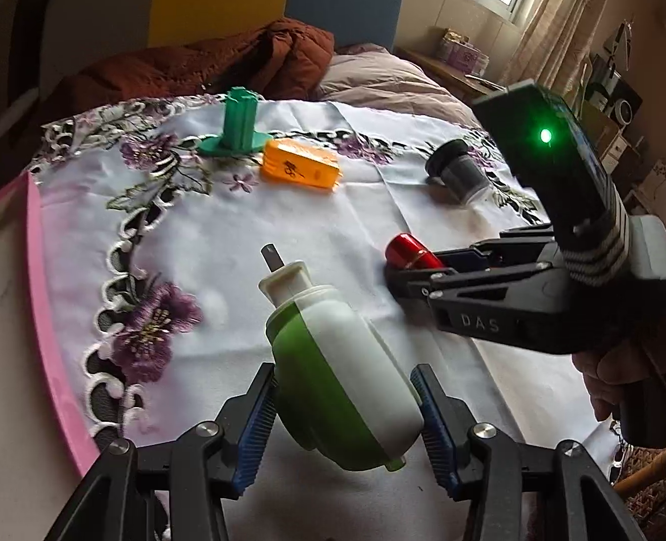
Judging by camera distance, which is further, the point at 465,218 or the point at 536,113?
the point at 465,218

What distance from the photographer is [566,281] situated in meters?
0.10

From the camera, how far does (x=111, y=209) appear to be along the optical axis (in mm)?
200

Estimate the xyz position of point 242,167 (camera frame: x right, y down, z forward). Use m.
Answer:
(-0.080, -0.091, 0.258)

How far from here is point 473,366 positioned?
0.584ft

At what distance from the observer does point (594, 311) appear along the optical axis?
84 mm

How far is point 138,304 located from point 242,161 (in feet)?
0.54

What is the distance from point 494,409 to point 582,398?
4.14 inches

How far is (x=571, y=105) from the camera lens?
1.16 metres

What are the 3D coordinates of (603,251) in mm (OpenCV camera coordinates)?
(88, -8, 73)

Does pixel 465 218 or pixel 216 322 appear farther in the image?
pixel 465 218

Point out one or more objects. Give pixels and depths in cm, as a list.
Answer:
- red cylinder [405, 249]: 21.0 cm

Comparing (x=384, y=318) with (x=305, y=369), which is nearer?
(x=305, y=369)

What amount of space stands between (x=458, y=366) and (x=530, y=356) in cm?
7.3

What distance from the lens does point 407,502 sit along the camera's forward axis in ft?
0.38

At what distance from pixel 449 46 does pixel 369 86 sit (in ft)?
2.95

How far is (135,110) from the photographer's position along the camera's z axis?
11.31 inches

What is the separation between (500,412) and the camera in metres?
0.16
